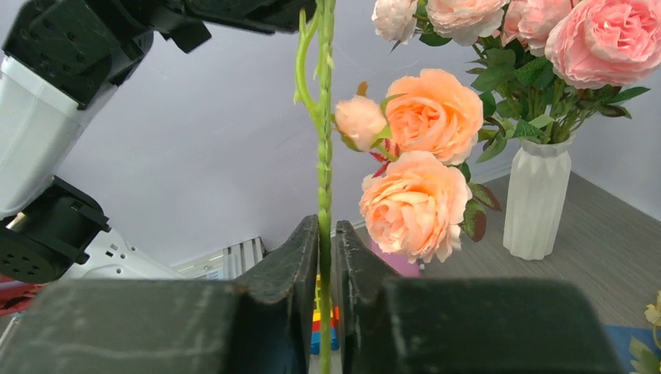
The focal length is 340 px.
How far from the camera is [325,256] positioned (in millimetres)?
127

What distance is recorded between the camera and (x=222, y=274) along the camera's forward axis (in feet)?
2.437

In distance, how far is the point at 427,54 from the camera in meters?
0.671

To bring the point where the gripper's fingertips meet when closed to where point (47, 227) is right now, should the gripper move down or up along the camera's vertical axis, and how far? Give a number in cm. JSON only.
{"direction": "down", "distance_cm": 2.4}

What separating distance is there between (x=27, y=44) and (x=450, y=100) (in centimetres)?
28.3

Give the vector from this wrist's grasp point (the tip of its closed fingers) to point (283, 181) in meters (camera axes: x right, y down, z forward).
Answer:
(-0.106, -0.032, 0.598)

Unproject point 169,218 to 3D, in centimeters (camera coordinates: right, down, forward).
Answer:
(-35.2, 6.6, 72.4)

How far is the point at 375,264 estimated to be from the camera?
0.092m

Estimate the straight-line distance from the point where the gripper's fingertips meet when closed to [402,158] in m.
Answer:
0.098

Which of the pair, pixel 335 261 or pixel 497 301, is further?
pixel 335 261

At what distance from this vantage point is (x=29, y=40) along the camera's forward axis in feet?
0.719

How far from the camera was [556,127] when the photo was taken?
18.16 inches

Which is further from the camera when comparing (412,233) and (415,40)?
(415,40)

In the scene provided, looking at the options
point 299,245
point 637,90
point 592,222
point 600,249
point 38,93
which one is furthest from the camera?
point 592,222

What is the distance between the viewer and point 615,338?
1.548ft

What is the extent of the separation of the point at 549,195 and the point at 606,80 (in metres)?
0.300

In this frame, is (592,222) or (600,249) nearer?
(600,249)

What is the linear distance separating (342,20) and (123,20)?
44.2 cm

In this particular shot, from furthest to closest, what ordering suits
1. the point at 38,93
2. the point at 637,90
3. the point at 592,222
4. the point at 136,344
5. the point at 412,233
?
the point at 592,222
the point at 637,90
the point at 38,93
the point at 412,233
the point at 136,344

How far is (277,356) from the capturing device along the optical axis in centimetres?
6.1

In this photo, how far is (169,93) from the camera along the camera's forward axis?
1.927ft

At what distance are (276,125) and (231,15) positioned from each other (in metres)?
0.509

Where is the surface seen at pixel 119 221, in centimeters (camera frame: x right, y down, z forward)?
(-44.4, 7.1, 69.6)

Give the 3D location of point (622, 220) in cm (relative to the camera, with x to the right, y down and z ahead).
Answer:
(54.6, 6.1, 62.8)

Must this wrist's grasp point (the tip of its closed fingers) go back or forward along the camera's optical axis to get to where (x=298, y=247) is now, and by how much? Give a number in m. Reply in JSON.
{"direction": "back", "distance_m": 0.043}

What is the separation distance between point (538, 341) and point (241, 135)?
2.209ft

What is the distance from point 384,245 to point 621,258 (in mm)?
586
